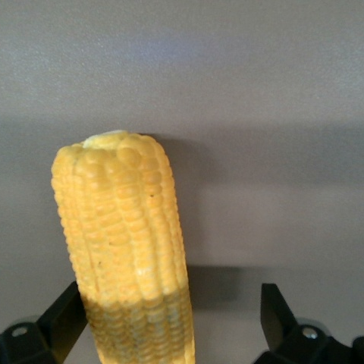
### Estimate the camera's range to the corn located at (123, 236).
around 11.1 centimetres

### In this wrist-cam shot, is the corn located at (123, 236) on the left or the right side of the fingers?
left

### The corn located at (123, 236) relative to the end effector axis, up/down, as seen from the wrist camera?
4.6 centimetres up

